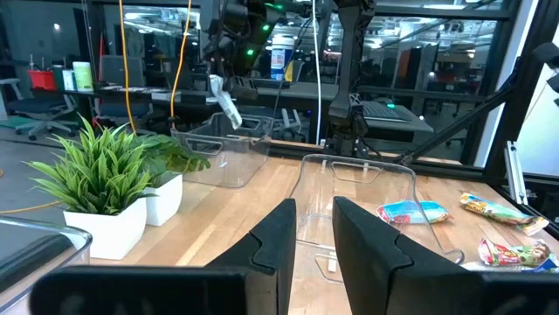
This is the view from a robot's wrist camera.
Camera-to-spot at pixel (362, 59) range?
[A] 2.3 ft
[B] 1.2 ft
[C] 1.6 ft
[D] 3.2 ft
[A] 2.3 ft
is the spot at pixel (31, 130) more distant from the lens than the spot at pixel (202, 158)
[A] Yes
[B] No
[A] Yes
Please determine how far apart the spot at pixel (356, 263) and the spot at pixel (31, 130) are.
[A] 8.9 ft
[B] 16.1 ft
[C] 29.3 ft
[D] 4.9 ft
[B] 16.1 ft
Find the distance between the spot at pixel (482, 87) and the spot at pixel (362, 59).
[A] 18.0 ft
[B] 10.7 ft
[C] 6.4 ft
[B] 10.7 ft
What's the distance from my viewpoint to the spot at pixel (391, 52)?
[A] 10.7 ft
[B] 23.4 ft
[A] 10.7 ft
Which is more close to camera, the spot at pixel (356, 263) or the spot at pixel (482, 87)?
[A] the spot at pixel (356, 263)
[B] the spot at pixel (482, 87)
[A] the spot at pixel (356, 263)
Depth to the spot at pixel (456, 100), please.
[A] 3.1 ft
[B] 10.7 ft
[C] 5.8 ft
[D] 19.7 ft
[B] 10.7 ft
